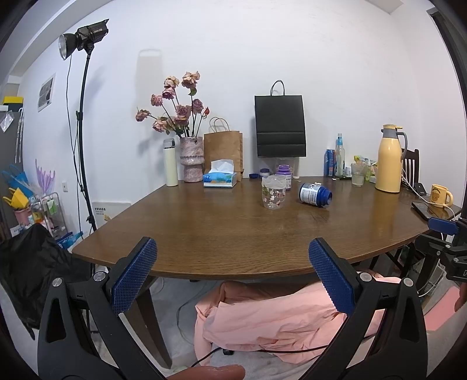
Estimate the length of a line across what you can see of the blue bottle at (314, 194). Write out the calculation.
Actual size ≈ 7.2 cm
Edges: (312, 206), (318, 182)
Size in pixels = √((318 − 312)² + (206 − 182)²) = 25 px
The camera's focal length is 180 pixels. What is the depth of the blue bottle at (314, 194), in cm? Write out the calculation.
Distance from the camera = focal length × actual size / size in pixels = 180 × 7.2 / 25 = 51.8 cm
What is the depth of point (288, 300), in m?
0.24
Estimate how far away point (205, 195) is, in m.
0.70
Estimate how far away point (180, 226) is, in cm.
42.4
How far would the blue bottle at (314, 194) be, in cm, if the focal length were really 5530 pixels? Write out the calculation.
Distance from the camera = focal length × actual size / size in pixels = 5530 × 7.2 / 25 = 1592.6 cm
